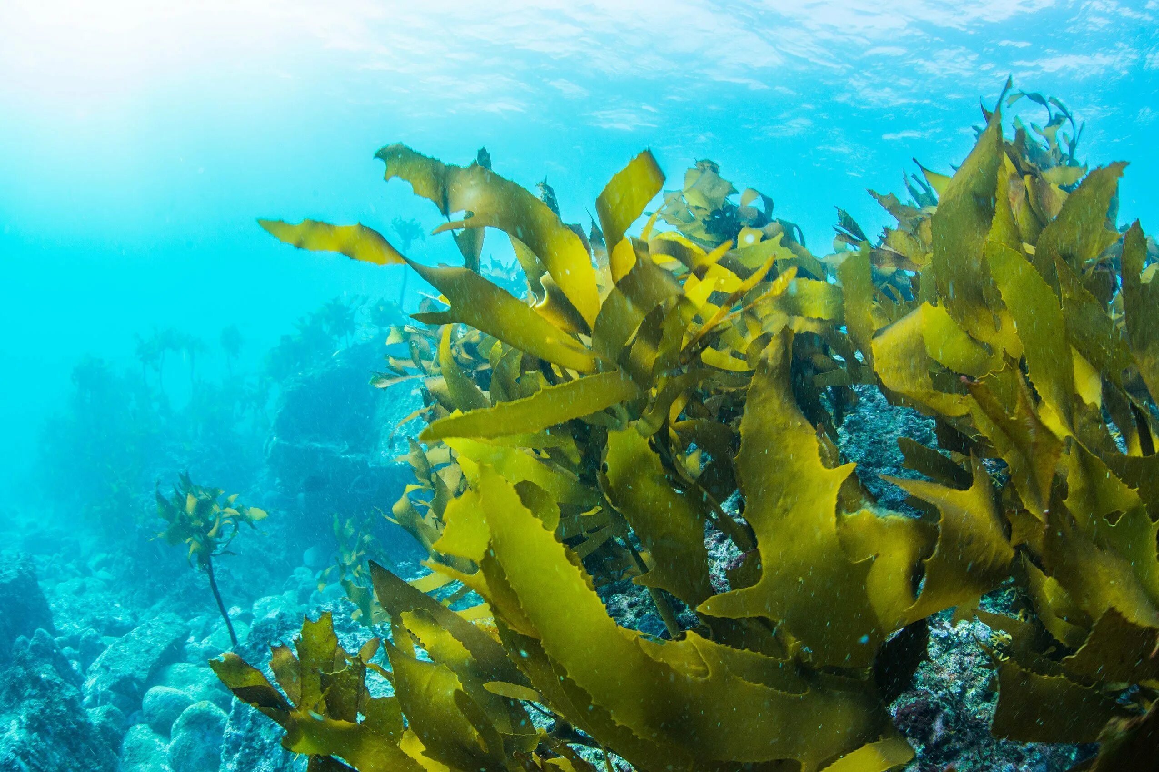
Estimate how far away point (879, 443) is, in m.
1.02
